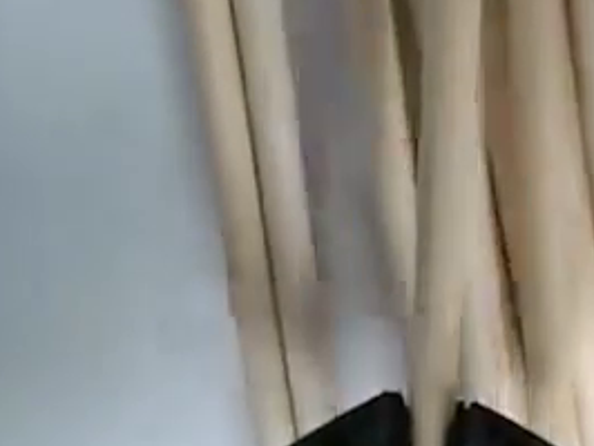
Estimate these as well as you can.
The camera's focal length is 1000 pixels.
Find the distance between point (23, 65) and point (481, 257). Use cm. 6.2
How far is point (374, 230) from point (88, 163) in cm? 3.8
I'd like the distance from the camera to point (374, 230). Use cm. 13.4
How far into the scene is point (88, 163), counting from the camera in cm? 13.7
What's the distance to point (441, 50) from the camera position in cm? 11.9
